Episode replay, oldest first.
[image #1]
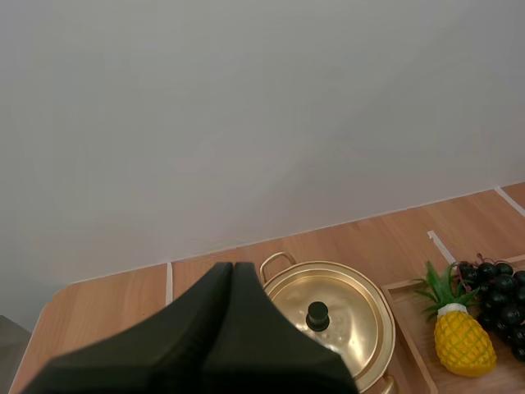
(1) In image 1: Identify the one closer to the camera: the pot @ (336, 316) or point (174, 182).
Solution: the pot @ (336, 316)
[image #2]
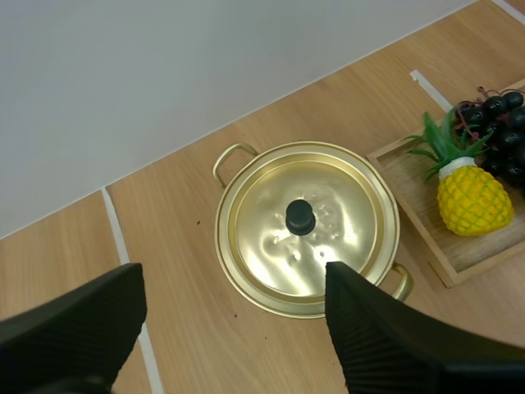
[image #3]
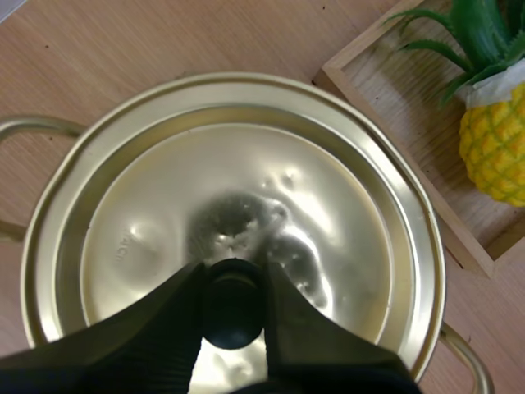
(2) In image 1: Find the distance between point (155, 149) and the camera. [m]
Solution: 0.412m
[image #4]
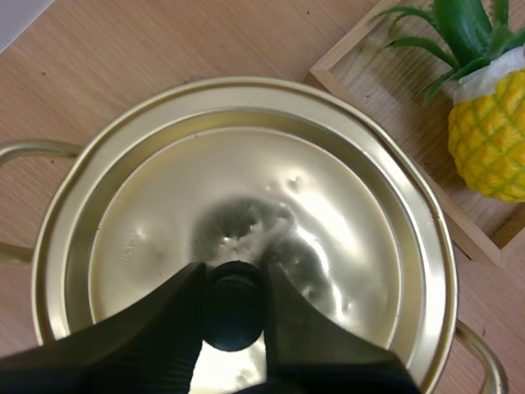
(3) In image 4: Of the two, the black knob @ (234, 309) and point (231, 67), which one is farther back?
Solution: point (231, 67)
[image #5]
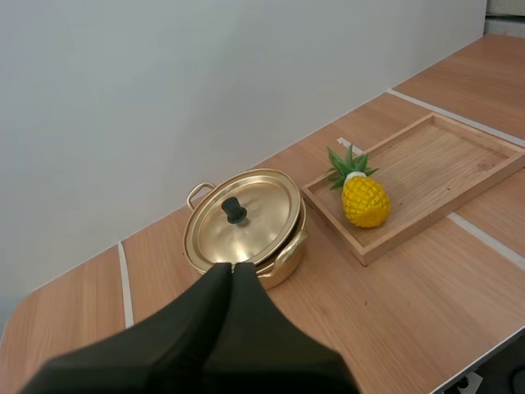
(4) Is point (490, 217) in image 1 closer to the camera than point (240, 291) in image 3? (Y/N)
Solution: N
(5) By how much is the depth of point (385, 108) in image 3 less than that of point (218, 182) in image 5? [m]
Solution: 0.417m
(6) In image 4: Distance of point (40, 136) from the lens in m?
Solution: 0.200m
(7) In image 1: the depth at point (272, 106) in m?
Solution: 0.400m
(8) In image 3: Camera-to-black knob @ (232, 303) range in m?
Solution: 0.112m
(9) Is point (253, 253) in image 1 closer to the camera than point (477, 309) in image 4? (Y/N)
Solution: N
